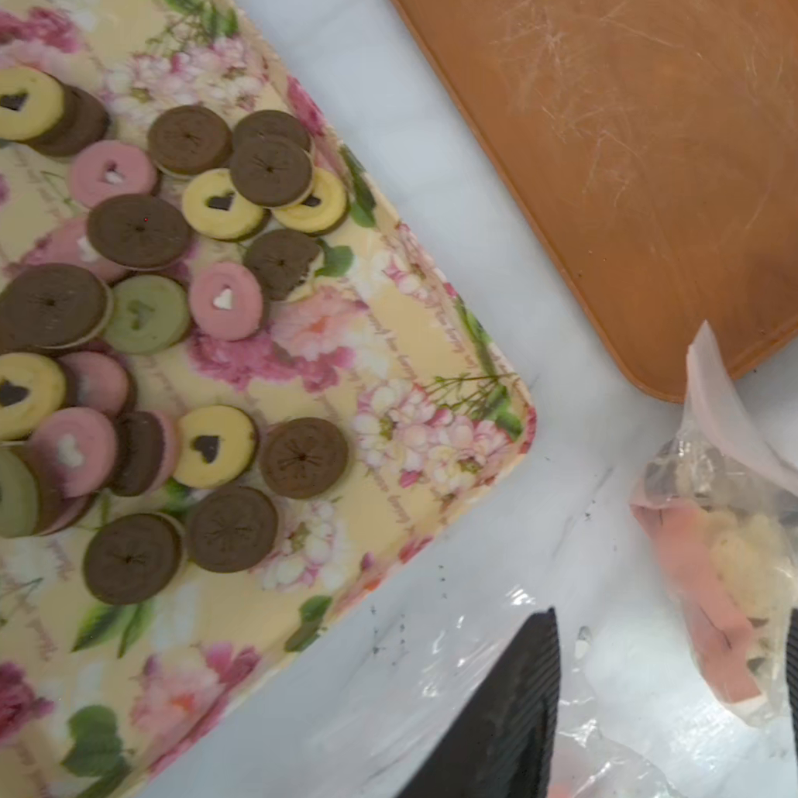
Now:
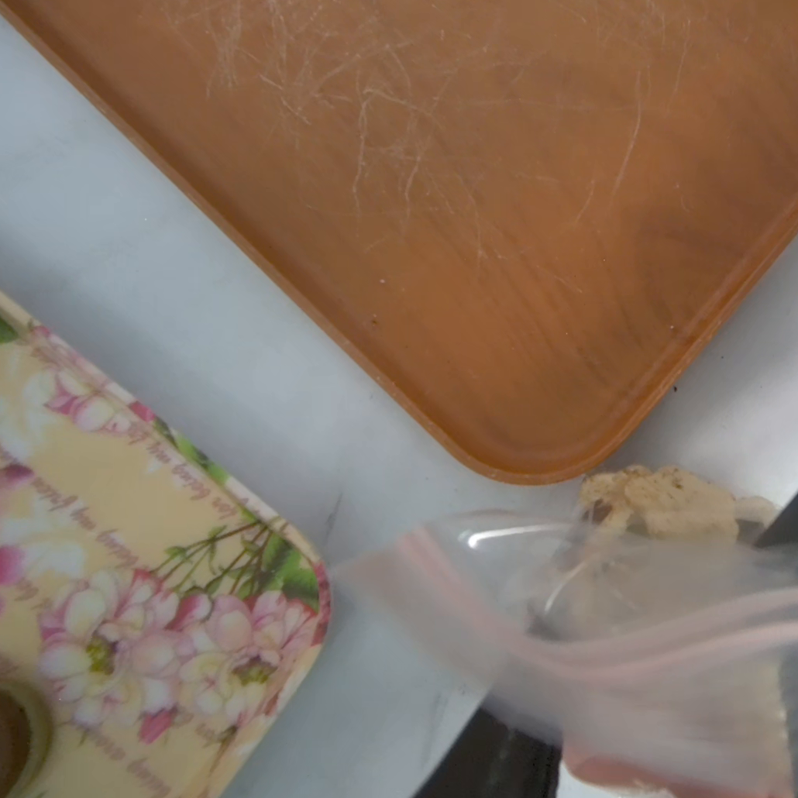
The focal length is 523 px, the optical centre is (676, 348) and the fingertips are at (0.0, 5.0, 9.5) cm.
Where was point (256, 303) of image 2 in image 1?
[512, 243]
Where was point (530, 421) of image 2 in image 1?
[662, 362]
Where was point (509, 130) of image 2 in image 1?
[684, 179]
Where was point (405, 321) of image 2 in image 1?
[599, 279]
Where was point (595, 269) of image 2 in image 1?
[721, 281]
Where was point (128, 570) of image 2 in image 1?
[411, 382]
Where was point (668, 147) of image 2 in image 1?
[782, 216]
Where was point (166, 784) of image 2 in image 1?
[408, 515]
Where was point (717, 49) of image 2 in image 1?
out of view
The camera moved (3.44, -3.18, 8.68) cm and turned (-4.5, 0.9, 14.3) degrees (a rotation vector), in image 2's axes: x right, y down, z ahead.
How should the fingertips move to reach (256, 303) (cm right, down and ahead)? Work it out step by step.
Same point in image 1: (512, 243)
Lens distortion: small
With the camera's turn undone = (512, 243) rotated by (4.5, -0.9, -14.3) degrees = (474, 245)
Shift in x = 474 − 256 = 218 px
Pixels from centre = 474 − 676 = -202 px
Depth = (focal length × move right − pixels from centre × move ahead) ÷ shift = (523 × 3.44 − (-202) × 8.68) ÷ 218 = (1799.12 − (-1753.36)) ÷ 218 = 3552.48 ÷ 218 = 16.3 cm
Right of the camera = (x − centre x) × depth ÷ focal length = (256 − 676) × 16.3 ÷ 523 = -13.1 cm
Down from the camera = (y − centre y) × depth ÷ focal length = (303 − 348) × 16.3 ÷ 523 = -1.4 cm
Offset = (right, down, depth) − fingertips = (-13.1, -1.4, 16.3) − (0.0, 5.0, 9.5) = (-13.1, -6.4, 6.8) cm
Between the fingers? no
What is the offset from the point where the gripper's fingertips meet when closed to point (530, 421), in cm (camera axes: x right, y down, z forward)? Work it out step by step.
Same point in image 1: (662, 362)
Lens distortion: small
With the camera's turn undone = (662, 362) rotated by (4.5, -0.9, -14.3) degrees = (653, 325)
Shift in x = 653 − 530 = 123 px
Pixels from centre = 653 − 676 = -23 px
Depth = (focal length × move right − pixels from centre × move ahead) ÷ shift = (523 × 3.44 − (-23) × 8.68) ÷ 123 = (1799.12 − (-199.64)) ÷ 123 = 1998.76 ÷ 123 = 16.3 cm
Right of the camera ≈ -4.6 cm
Down from the camera ≈ 2.1 cm
Offset = (right, down, depth) − fingertips = (-4.6, 2.1, 16.3) − (0.0, 5.0, 9.5) = (-4.6, -2.9, 6.8) cm
Between the fingers? no
